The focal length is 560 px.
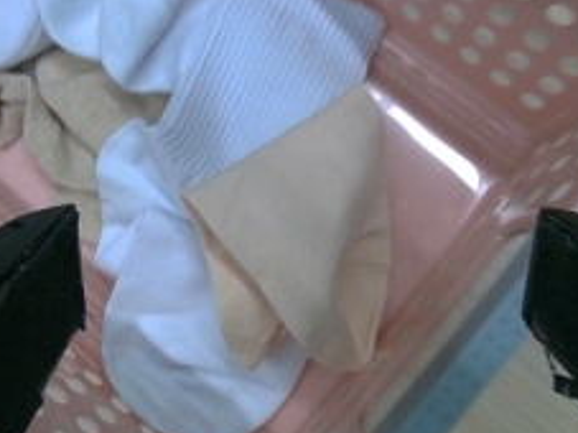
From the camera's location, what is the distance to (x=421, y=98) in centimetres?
24.5

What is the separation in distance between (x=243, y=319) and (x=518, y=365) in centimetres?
11.8

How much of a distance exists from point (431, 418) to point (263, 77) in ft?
0.463

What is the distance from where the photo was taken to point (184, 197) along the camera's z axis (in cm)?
18.9

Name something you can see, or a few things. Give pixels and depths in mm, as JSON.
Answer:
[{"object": "beige sock", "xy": [311, 225], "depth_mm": 187}, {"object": "basket", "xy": [530, 34], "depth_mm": 195}, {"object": "white ribbed sock", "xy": [225, 85], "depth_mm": 220}]

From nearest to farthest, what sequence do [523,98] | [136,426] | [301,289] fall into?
1. [301,289]
2. [136,426]
3. [523,98]

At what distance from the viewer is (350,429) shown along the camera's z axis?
0.585 feet

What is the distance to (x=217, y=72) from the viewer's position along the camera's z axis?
0.722 feet

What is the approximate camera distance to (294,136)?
20.1cm

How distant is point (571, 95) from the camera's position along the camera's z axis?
0.202 m

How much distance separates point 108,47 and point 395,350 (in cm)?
15.4

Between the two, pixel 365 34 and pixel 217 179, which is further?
pixel 365 34

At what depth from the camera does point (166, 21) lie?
0.705 ft

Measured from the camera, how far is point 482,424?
22.9 cm

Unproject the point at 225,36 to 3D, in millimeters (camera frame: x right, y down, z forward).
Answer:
(-26, -74, 224)

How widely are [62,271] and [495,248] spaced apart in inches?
5.69

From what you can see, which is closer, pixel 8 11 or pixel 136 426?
pixel 136 426

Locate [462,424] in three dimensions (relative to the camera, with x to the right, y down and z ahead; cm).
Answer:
(6.9, 8.3, 22.9)
